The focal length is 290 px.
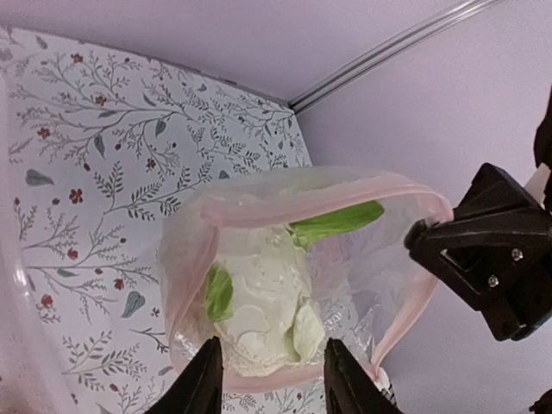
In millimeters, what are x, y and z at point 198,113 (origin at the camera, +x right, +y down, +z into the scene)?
(-117, -141, 437)

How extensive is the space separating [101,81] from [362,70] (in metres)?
0.54

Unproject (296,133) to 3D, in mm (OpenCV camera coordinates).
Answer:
(52, -158, 650)

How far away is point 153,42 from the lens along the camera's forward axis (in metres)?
0.39

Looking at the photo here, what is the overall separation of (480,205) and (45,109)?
1.293 feet

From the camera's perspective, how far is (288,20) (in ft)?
1.44

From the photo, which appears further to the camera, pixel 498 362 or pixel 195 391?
pixel 498 362

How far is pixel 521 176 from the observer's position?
0.42 metres

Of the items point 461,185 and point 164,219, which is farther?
point 461,185

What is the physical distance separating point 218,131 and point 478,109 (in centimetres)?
50.4

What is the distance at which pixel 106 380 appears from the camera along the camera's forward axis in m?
0.21

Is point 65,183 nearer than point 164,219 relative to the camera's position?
Yes

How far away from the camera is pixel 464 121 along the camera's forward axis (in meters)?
0.49

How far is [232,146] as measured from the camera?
1.541 feet

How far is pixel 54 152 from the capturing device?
0.25m

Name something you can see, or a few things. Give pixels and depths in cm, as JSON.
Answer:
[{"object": "cauliflower", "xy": [260, 294], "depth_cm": 15.6}]

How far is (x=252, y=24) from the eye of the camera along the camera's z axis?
16.82 inches

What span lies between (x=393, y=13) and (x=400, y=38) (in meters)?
0.08
